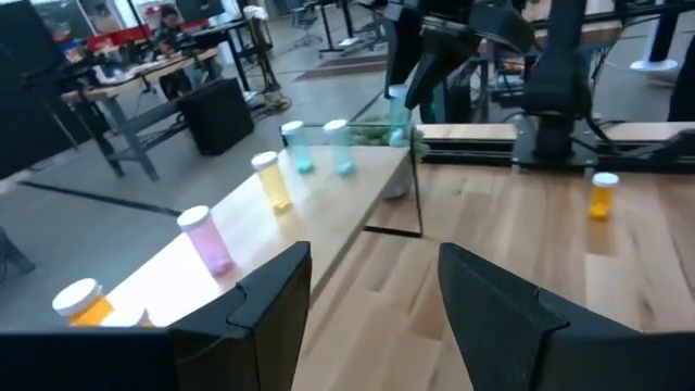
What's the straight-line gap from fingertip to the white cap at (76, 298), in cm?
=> 23.1 cm.
